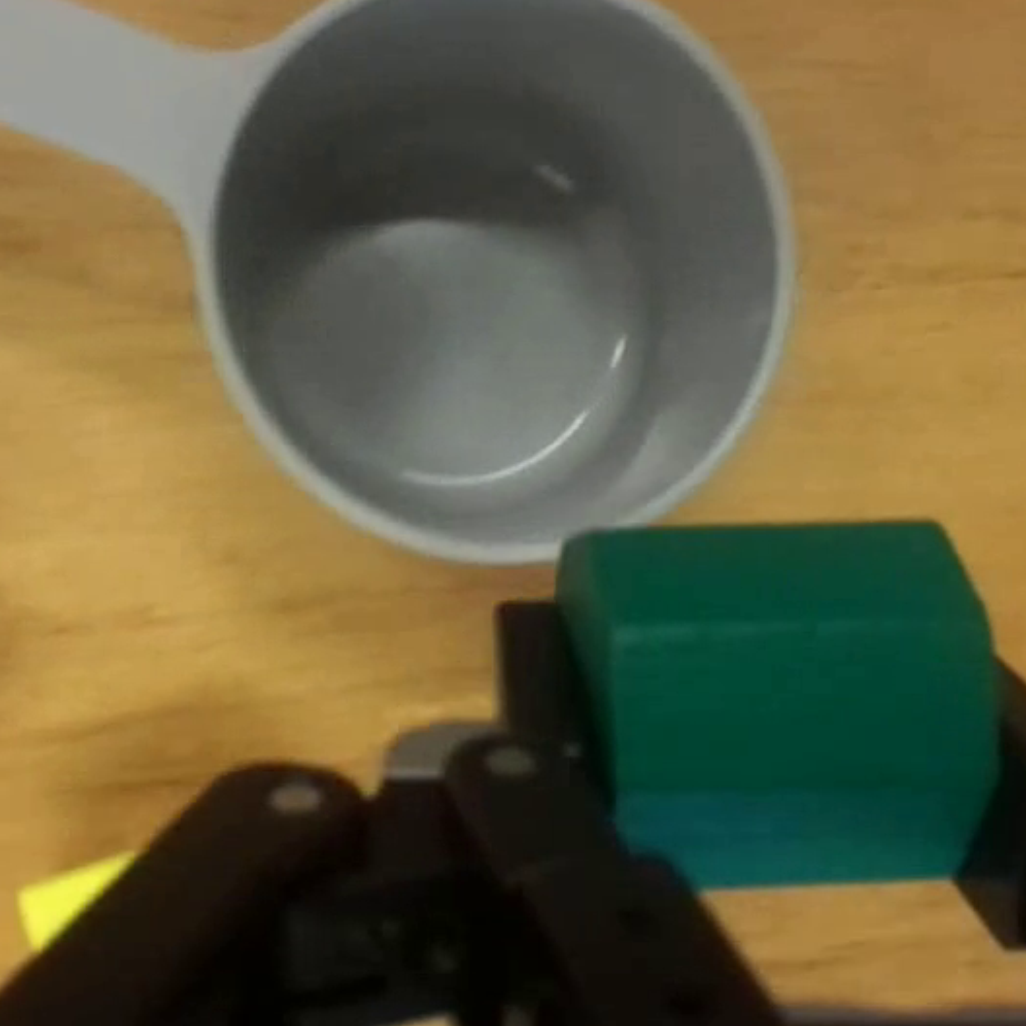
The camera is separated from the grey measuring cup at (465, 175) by 25.4 cm.
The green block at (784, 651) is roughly 3.9 cm across.
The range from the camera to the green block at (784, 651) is 14.0 cm.
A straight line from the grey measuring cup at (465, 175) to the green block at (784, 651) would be 14.1 cm long.
